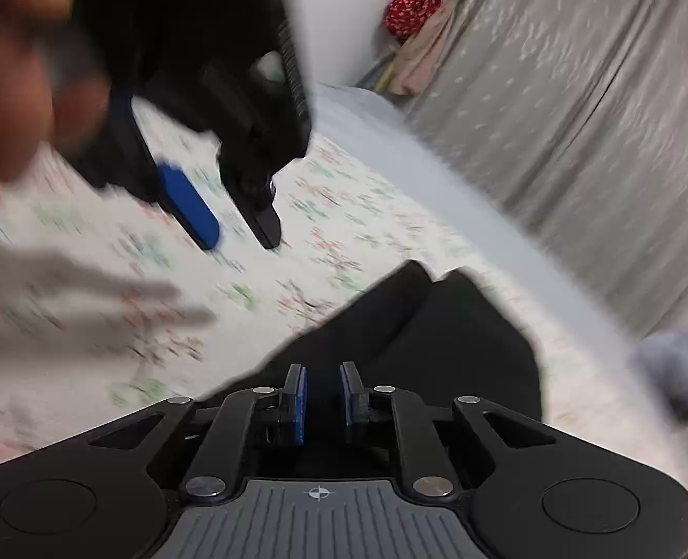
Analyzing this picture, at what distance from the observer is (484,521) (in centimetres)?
4.7

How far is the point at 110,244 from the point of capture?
0.653 ft

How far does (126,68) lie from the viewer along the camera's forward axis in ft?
0.319

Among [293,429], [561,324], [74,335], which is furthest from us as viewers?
[561,324]

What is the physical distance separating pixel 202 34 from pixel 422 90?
234.5cm

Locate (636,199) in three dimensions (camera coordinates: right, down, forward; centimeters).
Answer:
(167.4, -45.2, 171.5)

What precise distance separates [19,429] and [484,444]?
147 millimetres

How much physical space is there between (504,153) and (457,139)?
0.288 m

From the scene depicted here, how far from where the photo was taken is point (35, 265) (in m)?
0.153

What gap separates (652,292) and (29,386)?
256.6 cm

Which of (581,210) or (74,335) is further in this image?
(581,210)

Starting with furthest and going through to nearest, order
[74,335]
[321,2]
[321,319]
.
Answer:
[321,2], [321,319], [74,335]

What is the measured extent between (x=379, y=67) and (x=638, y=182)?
169.8cm

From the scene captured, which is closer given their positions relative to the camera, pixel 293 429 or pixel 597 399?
pixel 293 429

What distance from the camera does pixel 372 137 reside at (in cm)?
91.1

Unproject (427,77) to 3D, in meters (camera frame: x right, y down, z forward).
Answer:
(0.501, -1.185, 2.036)

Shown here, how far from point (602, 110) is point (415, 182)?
1758mm

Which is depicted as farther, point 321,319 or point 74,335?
point 321,319

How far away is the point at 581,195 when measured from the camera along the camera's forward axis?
1866mm

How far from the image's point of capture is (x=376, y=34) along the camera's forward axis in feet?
6.462

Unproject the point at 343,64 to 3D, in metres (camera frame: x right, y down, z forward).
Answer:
(0.008, -1.218, 1.968)

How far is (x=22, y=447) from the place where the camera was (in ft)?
0.299

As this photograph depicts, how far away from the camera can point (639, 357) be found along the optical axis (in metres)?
0.848
